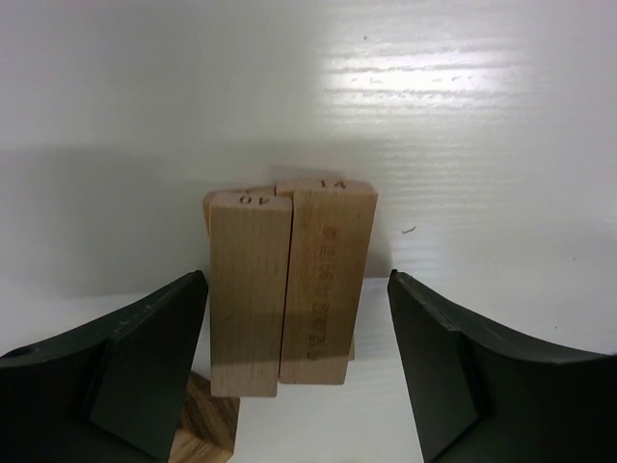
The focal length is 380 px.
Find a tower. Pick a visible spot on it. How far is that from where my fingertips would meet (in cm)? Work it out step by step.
Where the fingertips would meet: pixel (295, 279), depth ≈ 14.9 cm
Tower: pixel (292, 284), depth ≈ 12.3 cm
Forward = object depth - fingertip depth = 12.3 - 14.9 = -2.6 cm
Right of the fingertips ≈ 0.0 cm
Down from the fingertips ≈ -0.2 cm
Straight-line distance = sqrt(forward^2 + right^2 + down^2) = sqrt((-2.6)^2 + 0.0^2 + (-0.2)^2) = 2.6 cm
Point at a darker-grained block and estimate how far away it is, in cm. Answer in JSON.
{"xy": [207, 425], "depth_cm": 15.3}
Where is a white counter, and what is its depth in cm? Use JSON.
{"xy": [463, 115], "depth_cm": 13.4}
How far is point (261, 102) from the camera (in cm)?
12.7
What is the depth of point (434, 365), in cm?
9.3
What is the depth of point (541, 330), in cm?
17.4
